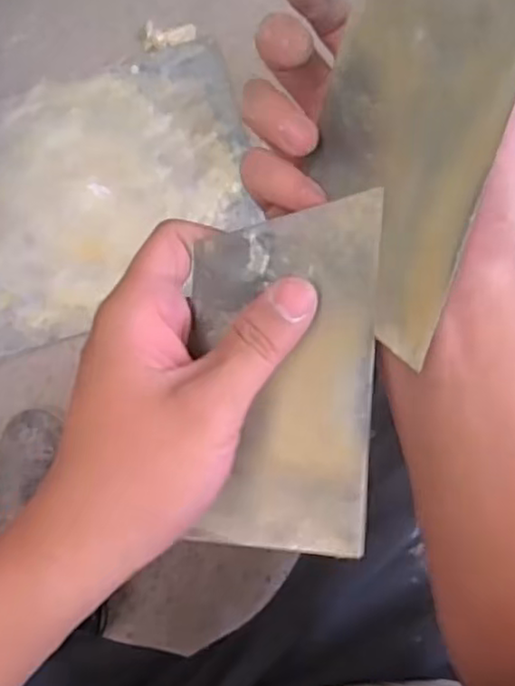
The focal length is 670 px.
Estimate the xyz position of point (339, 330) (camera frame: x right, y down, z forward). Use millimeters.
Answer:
(32, -5, 267)

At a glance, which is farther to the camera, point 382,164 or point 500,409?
point 500,409

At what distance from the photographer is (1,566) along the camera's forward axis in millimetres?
237

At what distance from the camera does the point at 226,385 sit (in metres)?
0.237

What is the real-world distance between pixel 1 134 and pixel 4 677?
76.5 centimetres

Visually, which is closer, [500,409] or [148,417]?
[148,417]

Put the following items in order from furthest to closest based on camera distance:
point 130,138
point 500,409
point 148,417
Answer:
point 130,138 > point 500,409 > point 148,417

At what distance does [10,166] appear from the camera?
0.849m

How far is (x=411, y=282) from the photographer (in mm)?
257

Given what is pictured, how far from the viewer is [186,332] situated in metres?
0.268

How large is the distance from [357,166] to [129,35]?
2.444ft

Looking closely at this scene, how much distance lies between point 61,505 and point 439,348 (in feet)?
0.509

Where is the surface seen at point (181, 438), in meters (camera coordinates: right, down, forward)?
(-0.027, 0.033, 0.232)

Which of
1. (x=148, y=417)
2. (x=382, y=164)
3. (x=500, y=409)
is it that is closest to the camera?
(x=148, y=417)

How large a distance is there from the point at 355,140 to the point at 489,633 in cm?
24.7

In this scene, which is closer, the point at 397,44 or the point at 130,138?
the point at 397,44

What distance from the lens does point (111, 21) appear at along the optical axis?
896 millimetres

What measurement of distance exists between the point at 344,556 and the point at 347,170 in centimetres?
15.5

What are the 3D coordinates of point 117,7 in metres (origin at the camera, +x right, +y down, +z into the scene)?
(-0.194, -0.462, 0.899)

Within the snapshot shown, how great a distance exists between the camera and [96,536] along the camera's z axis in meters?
0.234

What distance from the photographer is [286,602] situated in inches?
19.03

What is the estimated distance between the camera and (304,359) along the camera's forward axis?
0.885 feet

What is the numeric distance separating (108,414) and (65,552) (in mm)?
50
